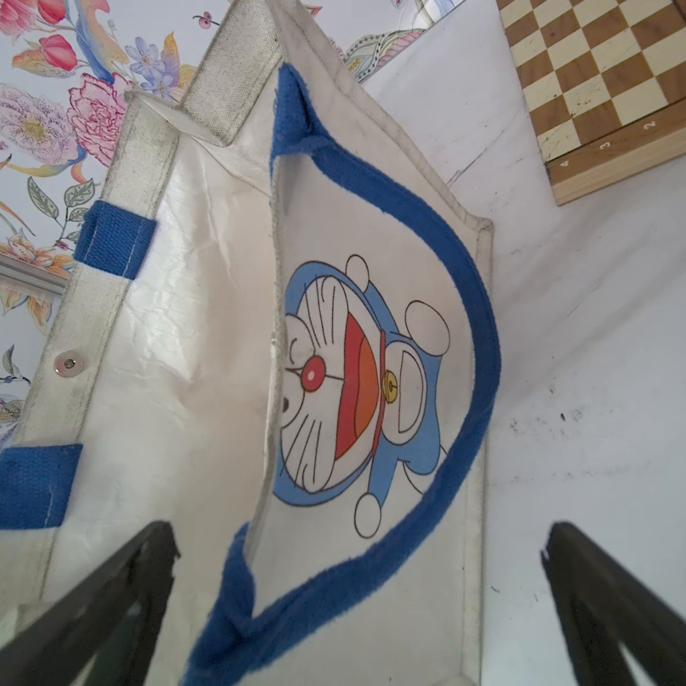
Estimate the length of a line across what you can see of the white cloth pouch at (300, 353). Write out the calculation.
True size: about 26.8 cm
Endpoints: (50, 336), (499, 367)
Size in pixels = sqrt((499 - 50)^2 + (367 - 336)^2) = 450 px
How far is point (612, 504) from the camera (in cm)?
23.1
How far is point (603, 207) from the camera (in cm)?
28.5
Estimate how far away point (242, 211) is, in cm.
28.4
